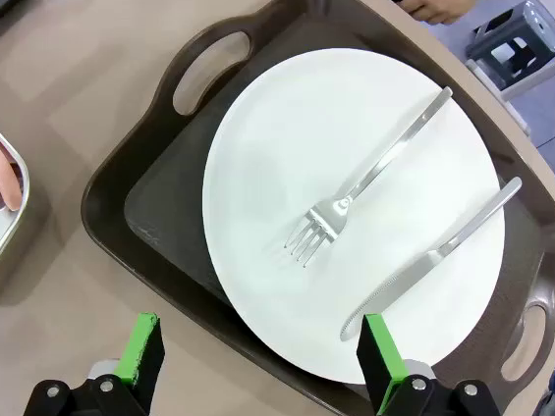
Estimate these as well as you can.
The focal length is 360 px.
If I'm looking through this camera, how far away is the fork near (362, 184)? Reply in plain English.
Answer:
Somewhere near 26.0 cm.
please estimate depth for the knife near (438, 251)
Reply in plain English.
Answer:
It's roughly 26.6 cm from the lens.
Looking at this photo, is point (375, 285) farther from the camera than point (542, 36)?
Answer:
no
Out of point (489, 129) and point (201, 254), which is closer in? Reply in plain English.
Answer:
It's point (201, 254).
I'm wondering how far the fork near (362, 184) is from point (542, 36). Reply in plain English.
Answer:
The distance is about 144.0 cm.
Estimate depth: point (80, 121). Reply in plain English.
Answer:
The camera is 23.2 cm from point (80, 121).
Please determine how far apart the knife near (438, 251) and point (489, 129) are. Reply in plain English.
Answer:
About 14.2 cm apart.
